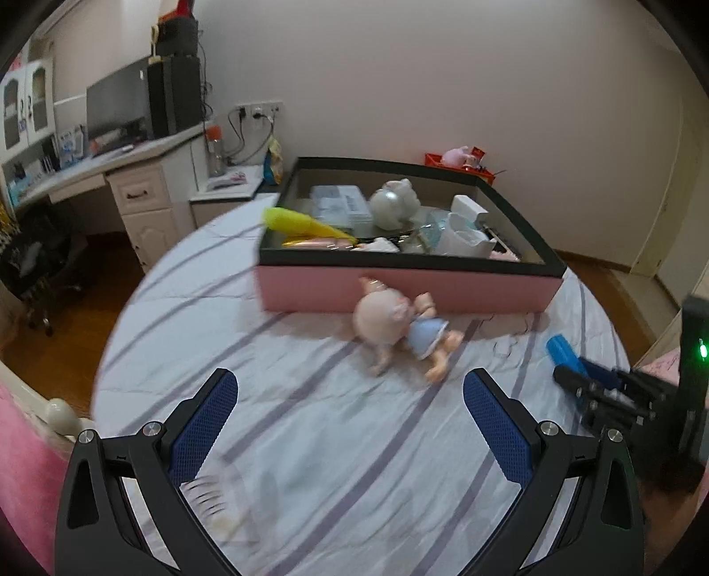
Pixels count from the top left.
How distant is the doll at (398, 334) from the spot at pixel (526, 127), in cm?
166.4 centimetres.

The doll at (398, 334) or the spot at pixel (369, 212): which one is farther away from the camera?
The spot at pixel (369, 212).

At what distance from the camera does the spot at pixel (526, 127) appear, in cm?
110.0 centimetres.

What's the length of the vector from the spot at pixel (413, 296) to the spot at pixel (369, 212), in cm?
11.2 centimetres.

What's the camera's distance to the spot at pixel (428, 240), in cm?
27.0 centimetres.

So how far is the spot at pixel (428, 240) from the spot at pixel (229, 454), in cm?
25.6 centimetres.

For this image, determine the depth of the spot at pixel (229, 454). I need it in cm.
12.8 centimetres.

